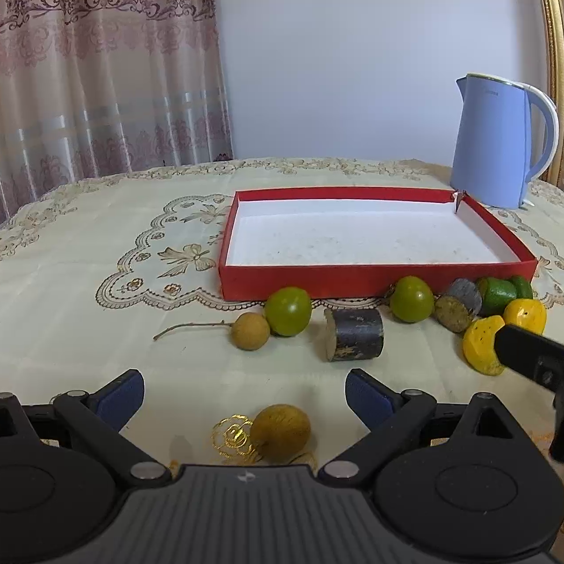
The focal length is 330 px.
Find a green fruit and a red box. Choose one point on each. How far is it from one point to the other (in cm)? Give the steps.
Green fruit: pixel (288, 308), depth ≈ 22.6 cm
Red box: pixel (406, 224), depth ≈ 37.2 cm
Offset in the image plane ≈ 19.6 cm
Depth offset = 37.2 − 22.6 = 14.6 cm
Straight-line distance = √(offset in the image plane² + depth offset²) = √(19.6² + 14.6²) = 24.4 cm
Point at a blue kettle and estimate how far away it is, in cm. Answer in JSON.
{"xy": [492, 162], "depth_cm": 40.9}
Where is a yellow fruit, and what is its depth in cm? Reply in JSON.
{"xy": [281, 429], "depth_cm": 15.3}
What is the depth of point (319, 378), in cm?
20.5
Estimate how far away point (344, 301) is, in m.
0.27
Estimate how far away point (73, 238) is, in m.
0.43
